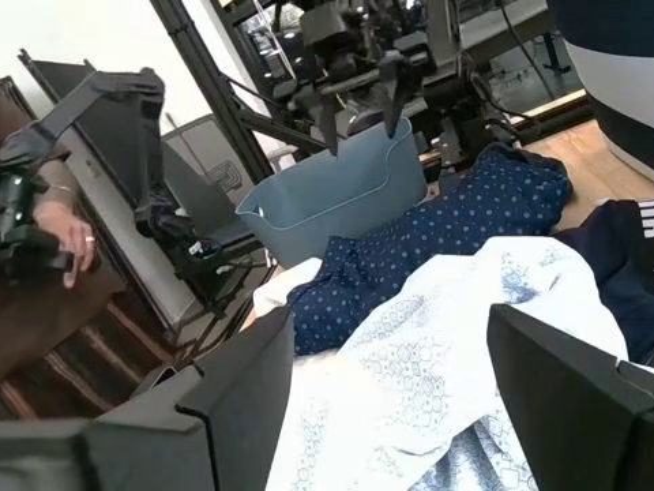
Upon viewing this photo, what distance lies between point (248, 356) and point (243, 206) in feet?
2.003

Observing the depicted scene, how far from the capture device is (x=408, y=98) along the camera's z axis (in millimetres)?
502

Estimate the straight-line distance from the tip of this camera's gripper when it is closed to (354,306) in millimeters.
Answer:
303

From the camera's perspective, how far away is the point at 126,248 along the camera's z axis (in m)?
2.780

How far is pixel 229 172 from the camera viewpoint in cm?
257.3

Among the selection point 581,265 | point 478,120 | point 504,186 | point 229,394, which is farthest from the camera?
point 478,120

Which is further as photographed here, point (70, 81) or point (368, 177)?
point (70, 81)

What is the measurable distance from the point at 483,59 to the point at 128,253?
2444mm

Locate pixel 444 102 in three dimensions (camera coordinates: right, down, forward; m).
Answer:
(0.185, -0.223, 0.678)

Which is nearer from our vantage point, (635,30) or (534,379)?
(534,379)

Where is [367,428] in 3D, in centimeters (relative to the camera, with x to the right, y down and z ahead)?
(2.1, 9.5, 22.8)

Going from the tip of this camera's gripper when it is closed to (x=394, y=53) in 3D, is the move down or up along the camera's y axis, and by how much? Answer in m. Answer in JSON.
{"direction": "up", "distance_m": 0.217}

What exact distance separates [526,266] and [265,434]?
0.685ft

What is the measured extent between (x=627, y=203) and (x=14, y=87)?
3.070 meters

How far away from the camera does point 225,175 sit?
258.1cm

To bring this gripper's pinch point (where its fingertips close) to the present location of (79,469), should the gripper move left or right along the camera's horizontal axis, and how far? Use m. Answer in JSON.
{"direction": "left", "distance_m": 0.037}

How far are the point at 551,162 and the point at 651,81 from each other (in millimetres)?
179

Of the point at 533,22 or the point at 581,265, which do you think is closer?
the point at 581,265

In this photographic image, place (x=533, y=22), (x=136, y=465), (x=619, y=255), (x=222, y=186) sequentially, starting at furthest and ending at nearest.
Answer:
(x=222, y=186) → (x=533, y=22) → (x=619, y=255) → (x=136, y=465)

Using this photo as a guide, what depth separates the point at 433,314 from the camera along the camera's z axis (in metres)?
0.229

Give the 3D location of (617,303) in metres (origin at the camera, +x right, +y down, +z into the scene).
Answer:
(0.190, 0.038, 0.273)

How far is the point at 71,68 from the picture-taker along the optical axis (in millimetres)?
2743

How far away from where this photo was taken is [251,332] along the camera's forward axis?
3.49 inches

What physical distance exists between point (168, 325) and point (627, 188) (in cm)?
282.8

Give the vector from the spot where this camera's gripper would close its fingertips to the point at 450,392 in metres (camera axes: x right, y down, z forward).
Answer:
(0.039, 0.049, 0.091)

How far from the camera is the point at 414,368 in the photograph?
0.726 ft

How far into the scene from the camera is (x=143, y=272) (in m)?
2.839
